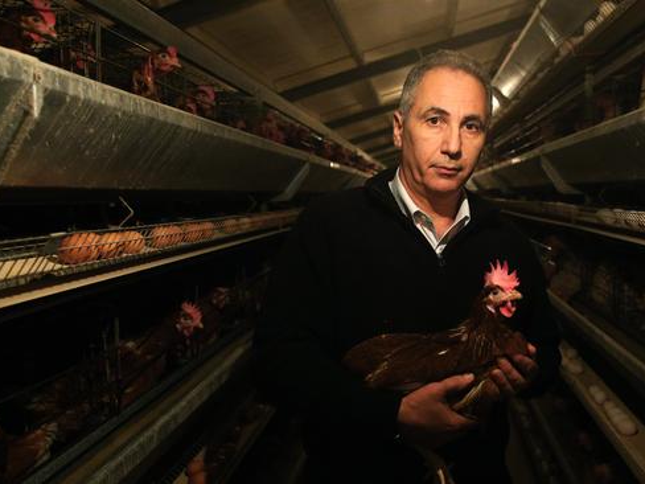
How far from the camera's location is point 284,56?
12.4ft

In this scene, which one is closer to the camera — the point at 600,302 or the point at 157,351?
the point at 157,351

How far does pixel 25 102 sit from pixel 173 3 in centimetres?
200

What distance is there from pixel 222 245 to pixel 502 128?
5079 millimetres

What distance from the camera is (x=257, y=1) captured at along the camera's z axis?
9.46 feet

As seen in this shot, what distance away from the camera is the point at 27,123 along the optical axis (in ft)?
3.26

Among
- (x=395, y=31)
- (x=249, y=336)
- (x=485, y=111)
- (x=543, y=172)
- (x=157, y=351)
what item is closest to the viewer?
(x=485, y=111)

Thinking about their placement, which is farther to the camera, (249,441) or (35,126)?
(249,441)

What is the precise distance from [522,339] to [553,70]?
2725 mm

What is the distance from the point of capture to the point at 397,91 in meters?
6.21

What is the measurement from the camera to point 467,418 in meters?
1.02

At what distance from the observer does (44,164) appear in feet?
3.91

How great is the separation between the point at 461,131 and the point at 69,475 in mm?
1219

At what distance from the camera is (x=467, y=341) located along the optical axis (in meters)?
1.05

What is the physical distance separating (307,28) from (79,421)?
9.40 ft

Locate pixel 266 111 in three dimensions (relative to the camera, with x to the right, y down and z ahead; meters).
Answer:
(-0.38, -0.89, 3.42)

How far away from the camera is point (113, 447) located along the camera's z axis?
1301 millimetres

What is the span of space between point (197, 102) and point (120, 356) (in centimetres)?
113

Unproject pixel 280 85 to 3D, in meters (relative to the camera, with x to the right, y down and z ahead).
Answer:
(-0.36, -1.38, 4.37)

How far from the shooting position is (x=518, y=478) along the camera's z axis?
8.84 feet

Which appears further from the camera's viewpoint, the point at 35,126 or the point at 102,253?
the point at 102,253

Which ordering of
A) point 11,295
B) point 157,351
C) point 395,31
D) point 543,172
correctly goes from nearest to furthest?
1. point 11,295
2. point 157,351
3. point 543,172
4. point 395,31

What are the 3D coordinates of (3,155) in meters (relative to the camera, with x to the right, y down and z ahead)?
(-0.62, -0.17, 1.00)
